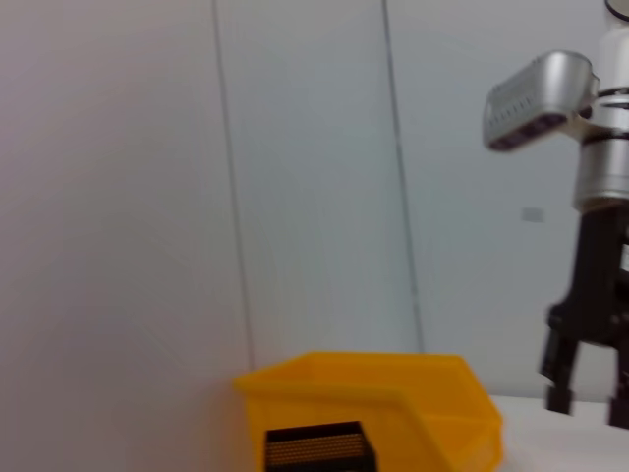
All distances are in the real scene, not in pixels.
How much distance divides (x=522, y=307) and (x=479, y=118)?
293 mm

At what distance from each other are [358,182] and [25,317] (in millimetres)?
537

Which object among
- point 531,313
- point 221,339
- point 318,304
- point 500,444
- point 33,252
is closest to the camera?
point 33,252

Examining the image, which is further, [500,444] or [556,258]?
[556,258]

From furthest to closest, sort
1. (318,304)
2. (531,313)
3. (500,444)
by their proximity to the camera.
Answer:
(531,313) → (318,304) → (500,444)

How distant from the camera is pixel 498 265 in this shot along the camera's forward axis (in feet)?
2.993

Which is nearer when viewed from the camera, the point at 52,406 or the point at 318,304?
the point at 52,406

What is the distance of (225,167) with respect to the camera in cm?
67.1

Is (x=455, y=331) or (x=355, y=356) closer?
(x=355, y=356)

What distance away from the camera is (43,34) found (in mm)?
505

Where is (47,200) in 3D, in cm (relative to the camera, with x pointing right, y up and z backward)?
(-21.2, 3.1, -49.3)

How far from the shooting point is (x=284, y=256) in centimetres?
73.7

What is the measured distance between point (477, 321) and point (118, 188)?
0.604 m

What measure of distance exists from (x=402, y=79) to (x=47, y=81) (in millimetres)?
627

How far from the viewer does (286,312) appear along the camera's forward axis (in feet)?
2.389

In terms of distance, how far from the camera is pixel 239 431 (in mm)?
641

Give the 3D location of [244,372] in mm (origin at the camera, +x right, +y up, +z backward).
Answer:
(-70, -147, -658)

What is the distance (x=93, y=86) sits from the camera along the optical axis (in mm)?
540

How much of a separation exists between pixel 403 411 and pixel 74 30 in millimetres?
430

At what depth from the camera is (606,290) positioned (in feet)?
1.123

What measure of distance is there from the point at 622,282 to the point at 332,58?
2.042 feet

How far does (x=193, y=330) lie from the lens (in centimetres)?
60.5

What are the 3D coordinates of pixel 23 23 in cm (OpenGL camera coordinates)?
(-23.1, 17.5, -49.1)
